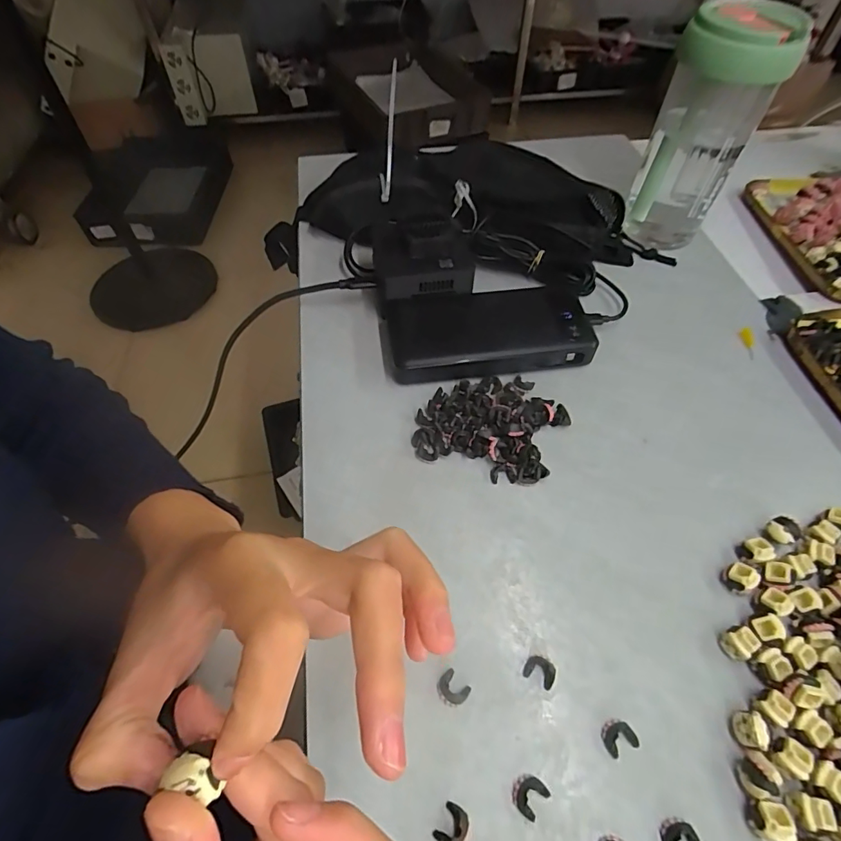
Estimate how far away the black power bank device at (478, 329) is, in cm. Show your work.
Edge pixels: (386, 344), (591, 324)
Physical size ≈ 16.4 cm
Size in pixels = √((591 - 386)² + (344 - 324)²) = 206 px
Focal length ≈ 480 px
Distance from the camera = focal length · physical size / size in pixels = 480 · 16.4 / 206 = 38.2 cm
